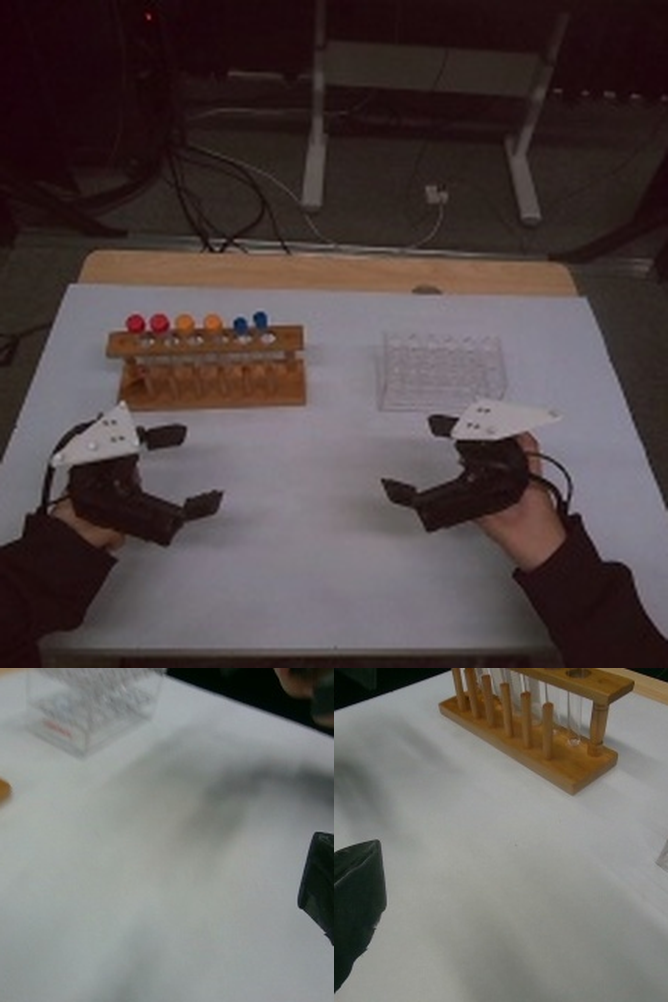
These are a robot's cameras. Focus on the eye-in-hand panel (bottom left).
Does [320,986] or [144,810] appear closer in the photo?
[320,986]

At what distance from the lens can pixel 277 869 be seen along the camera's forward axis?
0.290 m

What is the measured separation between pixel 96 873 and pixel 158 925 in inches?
2.19

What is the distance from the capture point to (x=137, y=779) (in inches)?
13.02

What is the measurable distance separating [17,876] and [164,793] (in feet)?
0.549

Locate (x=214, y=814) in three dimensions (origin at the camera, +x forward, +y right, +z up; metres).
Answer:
(0.322, 0.043, 0.019)

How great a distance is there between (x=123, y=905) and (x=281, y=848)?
0.163m

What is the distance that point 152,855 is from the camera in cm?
26.0

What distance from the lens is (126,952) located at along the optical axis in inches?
7.64

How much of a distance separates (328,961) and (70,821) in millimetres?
205

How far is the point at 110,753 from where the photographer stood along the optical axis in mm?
353

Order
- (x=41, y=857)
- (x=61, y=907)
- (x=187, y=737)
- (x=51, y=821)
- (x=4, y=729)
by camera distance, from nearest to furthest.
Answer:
1. (x=61, y=907)
2. (x=41, y=857)
3. (x=51, y=821)
4. (x=4, y=729)
5. (x=187, y=737)

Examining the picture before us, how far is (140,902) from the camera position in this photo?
224 millimetres

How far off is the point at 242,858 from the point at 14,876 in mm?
181

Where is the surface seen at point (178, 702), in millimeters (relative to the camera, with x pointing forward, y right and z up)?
(519, 16, 206)

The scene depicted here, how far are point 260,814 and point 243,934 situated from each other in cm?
14.7

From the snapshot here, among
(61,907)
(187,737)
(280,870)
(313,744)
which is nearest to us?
(61,907)

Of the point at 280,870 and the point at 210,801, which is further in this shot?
the point at 210,801

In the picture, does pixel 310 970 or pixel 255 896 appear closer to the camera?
pixel 310 970

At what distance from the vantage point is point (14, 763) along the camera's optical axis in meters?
0.297

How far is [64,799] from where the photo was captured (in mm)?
278

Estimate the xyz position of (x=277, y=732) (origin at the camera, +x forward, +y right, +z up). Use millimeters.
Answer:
(517, 158, 151)

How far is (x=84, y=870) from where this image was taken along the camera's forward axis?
22.8cm
